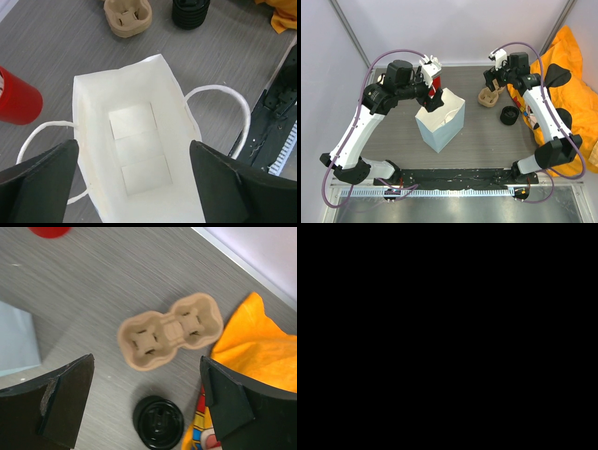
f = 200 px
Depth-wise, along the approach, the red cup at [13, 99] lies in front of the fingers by 21 cm.
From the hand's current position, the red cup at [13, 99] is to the left.
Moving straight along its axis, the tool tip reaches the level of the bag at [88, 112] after 12 cm.
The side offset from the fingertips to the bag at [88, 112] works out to 7 cm to the left.
